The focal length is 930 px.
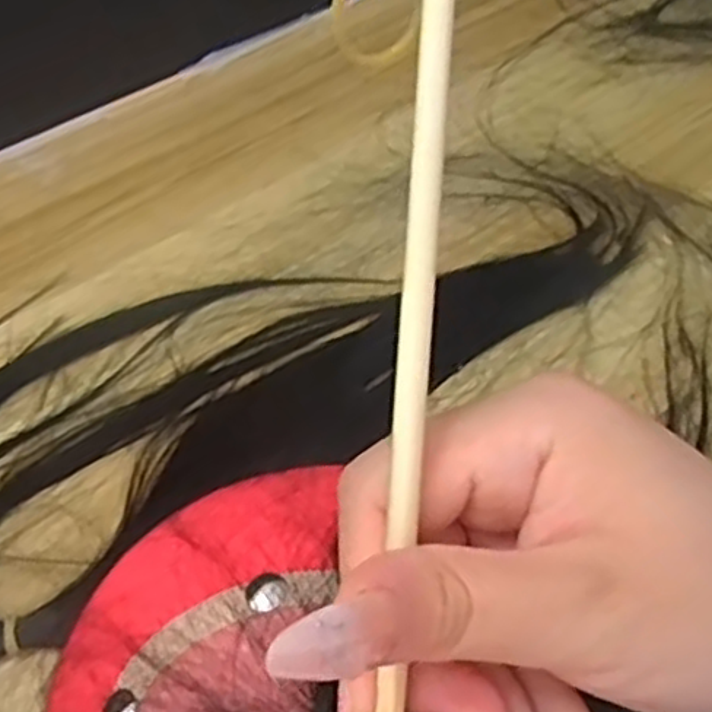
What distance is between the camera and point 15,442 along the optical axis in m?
0.395

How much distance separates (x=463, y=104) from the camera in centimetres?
53.0

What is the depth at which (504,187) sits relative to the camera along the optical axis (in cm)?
48.4

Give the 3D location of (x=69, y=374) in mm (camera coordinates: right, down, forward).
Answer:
(-129, 8, 417)

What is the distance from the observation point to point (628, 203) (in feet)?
1.514

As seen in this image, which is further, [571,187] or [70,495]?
[571,187]

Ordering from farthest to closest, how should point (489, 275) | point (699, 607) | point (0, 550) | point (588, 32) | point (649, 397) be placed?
point (588, 32), point (489, 275), point (649, 397), point (0, 550), point (699, 607)

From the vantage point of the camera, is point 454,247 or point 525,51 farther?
point 525,51

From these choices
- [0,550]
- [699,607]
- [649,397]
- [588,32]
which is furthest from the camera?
[588,32]

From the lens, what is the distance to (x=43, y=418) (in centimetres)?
40.3

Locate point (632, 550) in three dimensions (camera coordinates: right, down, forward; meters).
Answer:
(0.051, 0.036, 0.171)

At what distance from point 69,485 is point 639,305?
0.858 feet

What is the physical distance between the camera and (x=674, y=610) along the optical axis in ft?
0.551

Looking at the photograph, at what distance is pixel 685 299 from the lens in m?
0.422

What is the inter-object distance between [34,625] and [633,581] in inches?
9.50

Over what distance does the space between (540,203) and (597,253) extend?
4.3 cm

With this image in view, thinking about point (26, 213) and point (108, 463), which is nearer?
point (108, 463)

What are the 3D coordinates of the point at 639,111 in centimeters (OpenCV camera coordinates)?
(15.4, -13.3, 50.7)

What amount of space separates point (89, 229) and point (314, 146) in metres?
0.128

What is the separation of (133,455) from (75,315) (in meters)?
0.094

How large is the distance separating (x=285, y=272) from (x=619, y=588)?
305mm

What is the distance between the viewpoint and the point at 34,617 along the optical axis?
1.098 ft

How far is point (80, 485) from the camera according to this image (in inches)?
14.82
